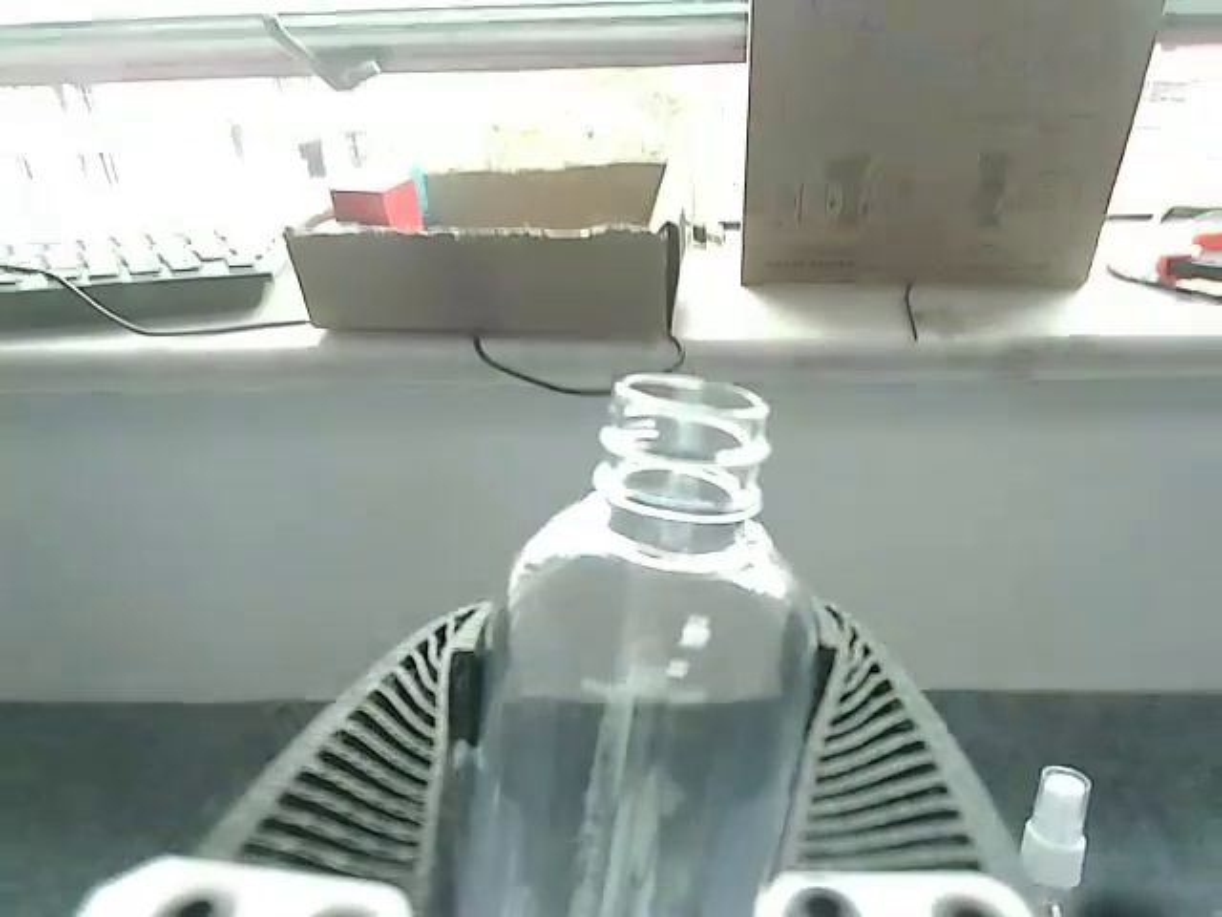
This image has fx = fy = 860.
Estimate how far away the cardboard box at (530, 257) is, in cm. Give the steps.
True size ≈ 18.2 cm
Edge pixels: (296, 271), (679, 249)
Apparent size = √((679 - 296)² + (271 - 249)²) = 384 px
Distance = focal length · true size / apparent size = 860 · 18.2 / 384 = 40.8 cm
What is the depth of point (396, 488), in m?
0.50
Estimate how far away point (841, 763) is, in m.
0.11
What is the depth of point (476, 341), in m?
0.42
